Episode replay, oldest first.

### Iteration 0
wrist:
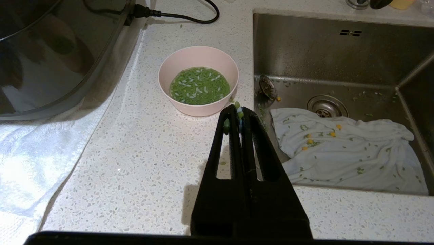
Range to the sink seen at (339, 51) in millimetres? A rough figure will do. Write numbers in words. Five hundred eighty millimetres
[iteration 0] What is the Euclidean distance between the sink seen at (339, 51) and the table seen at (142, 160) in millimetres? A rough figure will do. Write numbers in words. Five hundred sixty millimetres
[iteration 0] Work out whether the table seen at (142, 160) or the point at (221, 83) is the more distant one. The point at (221, 83)

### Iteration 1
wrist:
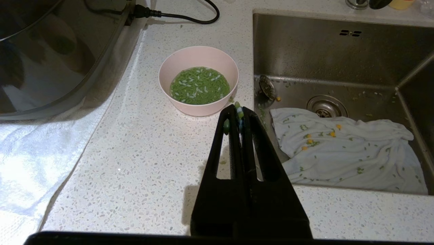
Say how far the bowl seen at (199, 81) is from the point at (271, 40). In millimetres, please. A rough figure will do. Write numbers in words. Two hundred ninety-eight millimetres
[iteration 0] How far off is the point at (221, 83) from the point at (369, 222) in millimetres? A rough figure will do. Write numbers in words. Two hundred seventy-five millimetres
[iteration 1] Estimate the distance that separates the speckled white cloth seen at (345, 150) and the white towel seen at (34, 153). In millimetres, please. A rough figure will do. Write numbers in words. Six hundred twenty-five millimetres
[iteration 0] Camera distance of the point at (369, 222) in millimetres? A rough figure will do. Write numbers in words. Two hundred sixty-two millimetres
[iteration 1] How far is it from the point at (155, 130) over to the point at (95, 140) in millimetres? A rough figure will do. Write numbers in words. Eighty-six millimetres
